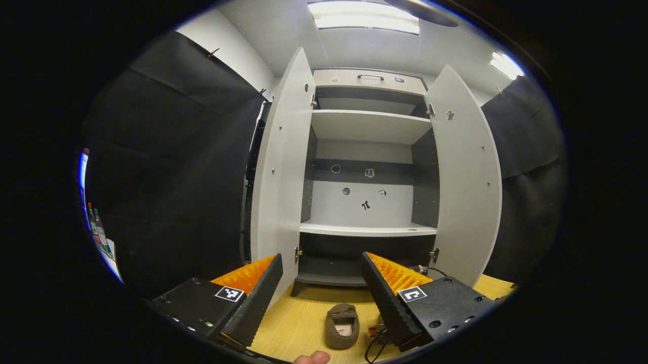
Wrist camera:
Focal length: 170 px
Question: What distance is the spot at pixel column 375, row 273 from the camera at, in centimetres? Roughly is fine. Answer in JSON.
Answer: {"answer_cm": 10}

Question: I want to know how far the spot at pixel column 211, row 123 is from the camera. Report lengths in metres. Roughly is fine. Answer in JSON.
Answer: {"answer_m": 0.74}

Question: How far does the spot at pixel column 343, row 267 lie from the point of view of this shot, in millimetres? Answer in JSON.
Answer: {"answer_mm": 548}

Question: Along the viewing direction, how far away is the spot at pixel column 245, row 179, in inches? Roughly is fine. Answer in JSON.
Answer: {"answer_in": 44}

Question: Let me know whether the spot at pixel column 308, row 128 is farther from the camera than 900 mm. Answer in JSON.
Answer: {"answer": false}

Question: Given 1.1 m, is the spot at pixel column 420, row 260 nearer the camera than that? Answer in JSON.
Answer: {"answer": true}

